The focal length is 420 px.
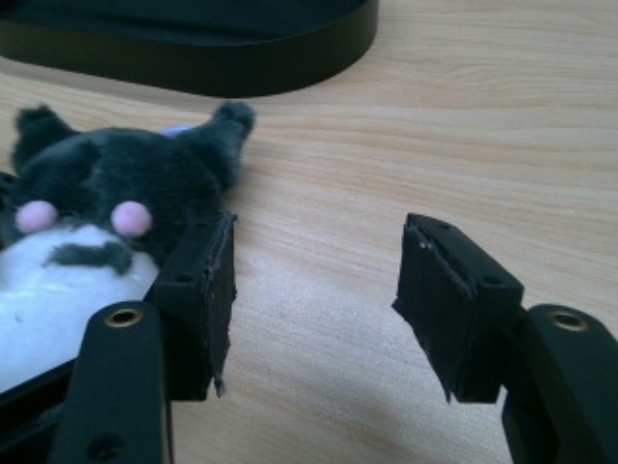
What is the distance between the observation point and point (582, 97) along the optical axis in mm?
207

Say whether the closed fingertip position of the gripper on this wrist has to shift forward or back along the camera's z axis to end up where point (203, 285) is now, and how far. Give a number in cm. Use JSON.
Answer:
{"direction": "back", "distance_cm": 4.0}

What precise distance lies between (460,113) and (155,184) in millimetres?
149

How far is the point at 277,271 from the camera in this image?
15.3 centimetres

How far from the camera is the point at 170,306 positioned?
7.0cm

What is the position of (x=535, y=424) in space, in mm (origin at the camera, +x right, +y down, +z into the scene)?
(34, 29, 66)

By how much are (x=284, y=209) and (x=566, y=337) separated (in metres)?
0.120

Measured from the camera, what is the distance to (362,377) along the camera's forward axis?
0.128 metres

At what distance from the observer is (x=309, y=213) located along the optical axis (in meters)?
0.170

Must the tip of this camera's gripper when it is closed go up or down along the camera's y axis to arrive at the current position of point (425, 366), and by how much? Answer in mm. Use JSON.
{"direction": "down", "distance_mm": 34}

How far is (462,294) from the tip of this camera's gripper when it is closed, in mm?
45

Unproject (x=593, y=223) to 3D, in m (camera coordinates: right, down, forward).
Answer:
(0.105, -0.003, 0.160)

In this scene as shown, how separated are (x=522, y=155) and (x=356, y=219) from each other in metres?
0.079

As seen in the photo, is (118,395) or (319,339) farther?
(319,339)

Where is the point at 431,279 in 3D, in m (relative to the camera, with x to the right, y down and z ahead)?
(0.025, 0.010, 0.087)

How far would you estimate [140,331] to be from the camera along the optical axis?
0.062 m

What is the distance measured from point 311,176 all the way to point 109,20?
21.6 centimetres

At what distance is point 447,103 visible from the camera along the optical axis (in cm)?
21.0

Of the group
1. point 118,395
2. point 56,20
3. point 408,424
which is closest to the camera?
point 118,395

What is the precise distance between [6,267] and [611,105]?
247 millimetres

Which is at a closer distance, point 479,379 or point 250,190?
point 479,379

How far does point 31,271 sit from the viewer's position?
93mm

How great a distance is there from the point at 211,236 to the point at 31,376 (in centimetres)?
4.8

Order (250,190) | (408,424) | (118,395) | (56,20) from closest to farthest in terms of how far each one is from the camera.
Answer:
1. (118,395)
2. (408,424)
3. (250,190)
4. (56,20)

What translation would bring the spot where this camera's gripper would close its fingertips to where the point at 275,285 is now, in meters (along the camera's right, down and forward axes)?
(-0.014, 0.013, 0.037)

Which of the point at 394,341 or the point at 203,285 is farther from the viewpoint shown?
the point at 394,341

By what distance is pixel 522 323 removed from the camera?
0.072 m
